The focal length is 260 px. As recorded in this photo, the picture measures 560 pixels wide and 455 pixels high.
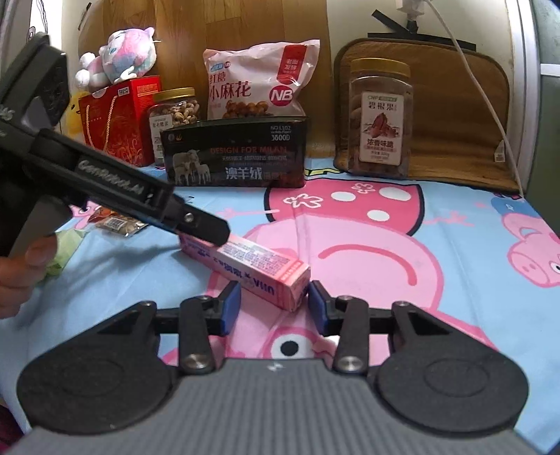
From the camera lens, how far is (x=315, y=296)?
12.4 centimetres

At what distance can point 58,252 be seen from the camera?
19.3 centimetres

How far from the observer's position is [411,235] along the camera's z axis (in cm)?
21.2

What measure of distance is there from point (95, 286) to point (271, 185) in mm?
234

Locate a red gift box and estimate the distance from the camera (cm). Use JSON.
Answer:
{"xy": [119, 119], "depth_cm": 45.5}

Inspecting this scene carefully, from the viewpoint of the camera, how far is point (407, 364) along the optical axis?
49 mm

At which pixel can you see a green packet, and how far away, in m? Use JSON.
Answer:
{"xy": [64, 245], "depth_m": 0.206}

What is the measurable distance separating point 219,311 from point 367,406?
0.227 feet

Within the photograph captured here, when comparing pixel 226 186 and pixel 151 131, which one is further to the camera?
pixel 151 131

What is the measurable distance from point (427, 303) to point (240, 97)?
434 mm

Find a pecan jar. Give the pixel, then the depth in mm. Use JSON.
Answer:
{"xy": [379, 119], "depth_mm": 306}

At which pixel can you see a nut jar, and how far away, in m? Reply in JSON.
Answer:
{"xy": [175, 119], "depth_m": 0.443}

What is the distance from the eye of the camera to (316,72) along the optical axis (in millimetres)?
431

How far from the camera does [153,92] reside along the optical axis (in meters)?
0.480

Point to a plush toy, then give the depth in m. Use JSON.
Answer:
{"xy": [117, 61], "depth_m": 0.401}

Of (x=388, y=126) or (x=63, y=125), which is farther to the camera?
(x=63, y=125)

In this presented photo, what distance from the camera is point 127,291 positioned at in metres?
0.171

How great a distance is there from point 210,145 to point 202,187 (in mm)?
61

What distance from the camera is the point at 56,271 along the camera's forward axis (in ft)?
0.597

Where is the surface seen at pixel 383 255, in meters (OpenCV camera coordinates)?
(0.086, 0.024, 0.191)

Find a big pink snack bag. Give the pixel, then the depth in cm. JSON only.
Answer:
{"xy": [259, 81], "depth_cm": 42.0}

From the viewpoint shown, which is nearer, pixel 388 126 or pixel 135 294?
pixel 135 294

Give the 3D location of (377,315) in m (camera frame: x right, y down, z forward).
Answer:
(0.039, 0.034, 0.089)
